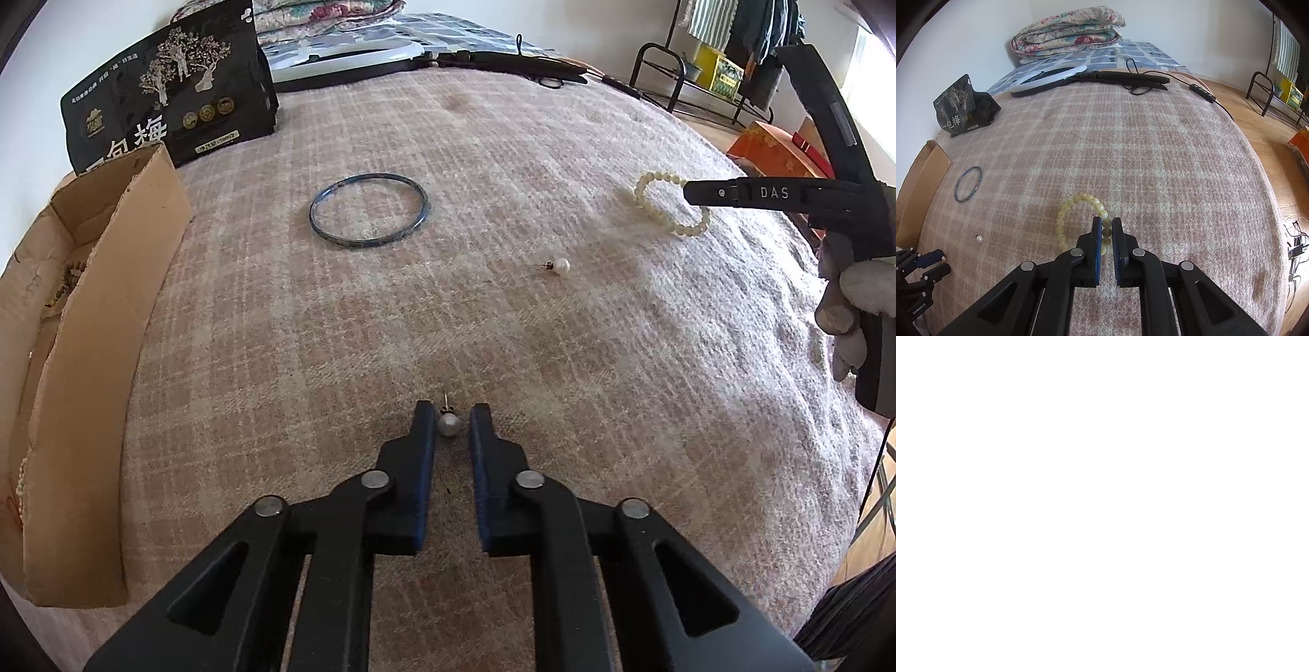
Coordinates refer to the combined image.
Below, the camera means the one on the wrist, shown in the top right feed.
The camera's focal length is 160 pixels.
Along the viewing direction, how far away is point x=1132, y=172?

Approx. 0.171 m.

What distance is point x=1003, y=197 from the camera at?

Approx. 0.168 m.

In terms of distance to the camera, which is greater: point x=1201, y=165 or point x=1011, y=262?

Point x=1201, y=165.

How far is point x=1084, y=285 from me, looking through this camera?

Approx. 0.061 m.

